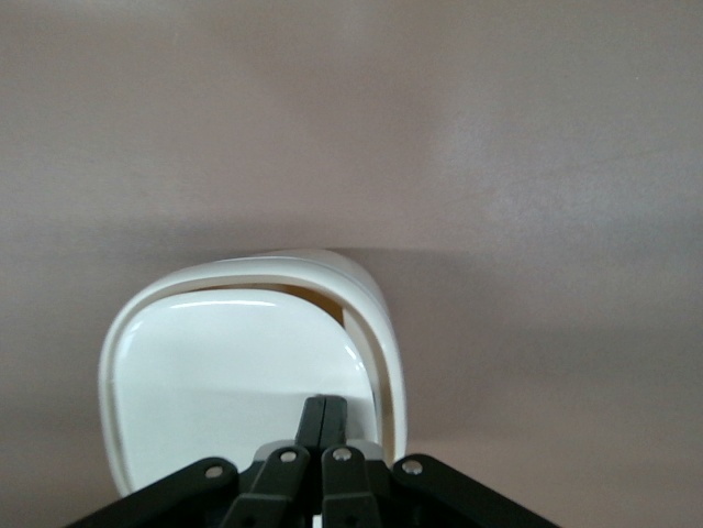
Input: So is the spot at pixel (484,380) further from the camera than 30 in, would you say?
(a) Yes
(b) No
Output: b
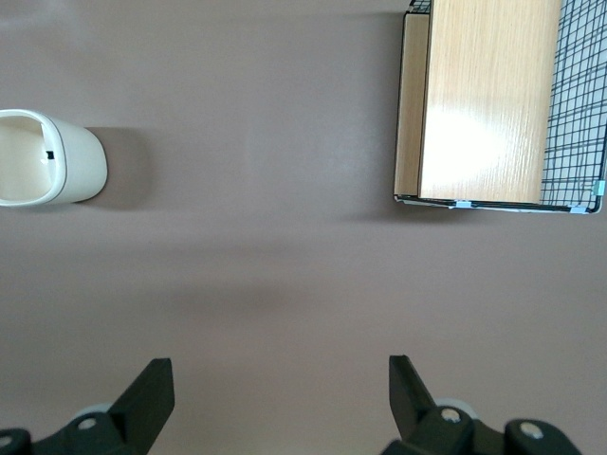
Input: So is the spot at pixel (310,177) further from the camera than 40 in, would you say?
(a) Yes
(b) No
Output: b
